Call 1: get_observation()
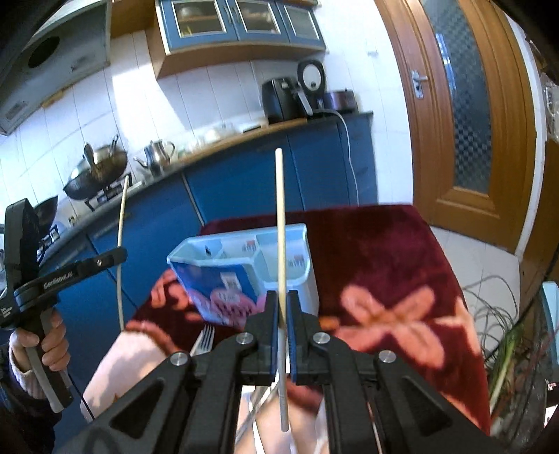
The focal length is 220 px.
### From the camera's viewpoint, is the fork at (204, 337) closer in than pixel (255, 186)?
yes

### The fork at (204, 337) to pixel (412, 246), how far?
About 36.4 centimetres, straight-line.

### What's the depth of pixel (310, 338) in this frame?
The depth is 7.7 centimetres.

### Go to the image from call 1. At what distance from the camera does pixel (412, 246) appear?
Roughly 32.0 centimetres.

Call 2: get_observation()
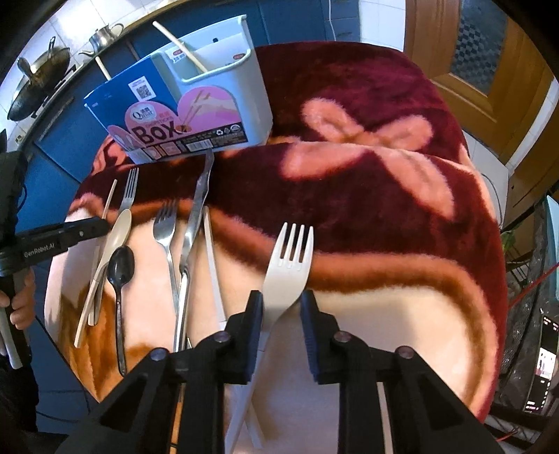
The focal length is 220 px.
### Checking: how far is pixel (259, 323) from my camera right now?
Roughly 9.9 centimetres.

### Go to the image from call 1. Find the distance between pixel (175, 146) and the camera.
Estimated at 98.1 centimetres.

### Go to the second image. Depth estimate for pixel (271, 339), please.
That's 11.7 centimetres.

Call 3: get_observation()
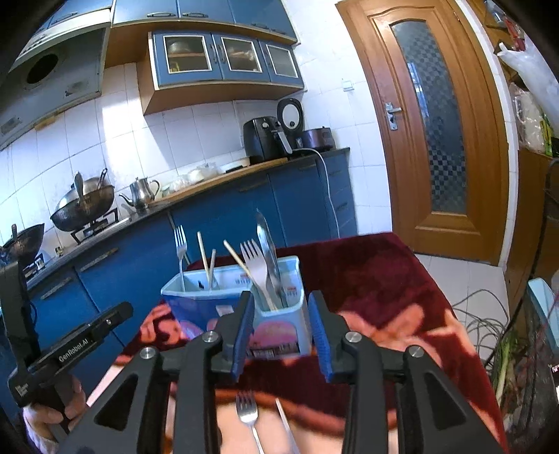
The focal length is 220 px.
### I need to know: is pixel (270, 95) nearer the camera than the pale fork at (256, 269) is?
no

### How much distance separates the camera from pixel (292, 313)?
Its depth is about 23.0 centimetres.

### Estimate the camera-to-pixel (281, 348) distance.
About 24.9 centimetres from the camera.

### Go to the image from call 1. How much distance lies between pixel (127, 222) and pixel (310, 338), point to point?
They're about 68.2 centimetres apart.

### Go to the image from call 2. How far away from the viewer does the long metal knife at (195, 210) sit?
That's 15.2 centimetres.

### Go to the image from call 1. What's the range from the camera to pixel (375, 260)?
Depth: 32.6 centimetres.

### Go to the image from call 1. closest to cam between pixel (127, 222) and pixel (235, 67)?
Pixel (127, 222) is nearer the lens.

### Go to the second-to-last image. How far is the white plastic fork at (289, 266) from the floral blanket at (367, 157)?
roughly 10.3 centimetres

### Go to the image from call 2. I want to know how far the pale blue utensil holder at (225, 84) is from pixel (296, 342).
Somewhere around 18.2 centimetres.

